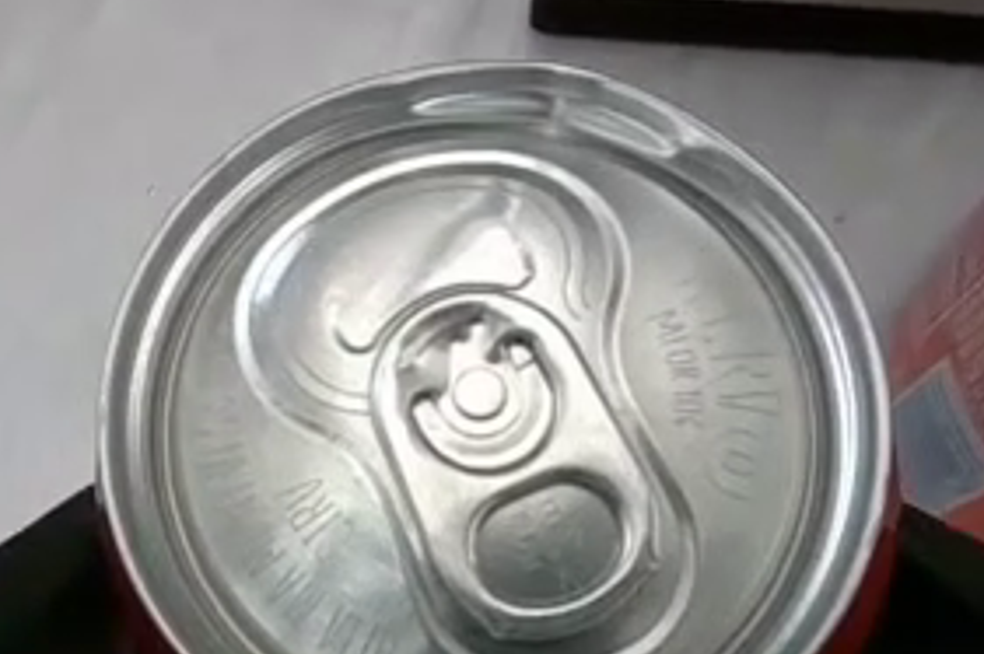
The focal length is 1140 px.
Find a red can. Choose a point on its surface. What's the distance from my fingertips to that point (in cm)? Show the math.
Where the fingertips would meet: pixel (443, 532), depth ~ 11.0 cm
Red can: pixel (502, 505), depth ~ 7.9 cm
Ahead = object depth - fingertip depth = 7.9 - 11.0 = -3.1 cm
Right of the fingertips ~ 0.1 cm
Down from the fingertips ~ -0.7 cm
Straight-line distance = sqrt(ahead**2 + right**2 + down**2) = sqrt((-3.1)**2 + 0.1**2 + (-0.7)**2) = 3.2 cm
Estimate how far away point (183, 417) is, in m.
0.08
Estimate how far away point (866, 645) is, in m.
0.09
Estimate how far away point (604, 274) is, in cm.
8.4
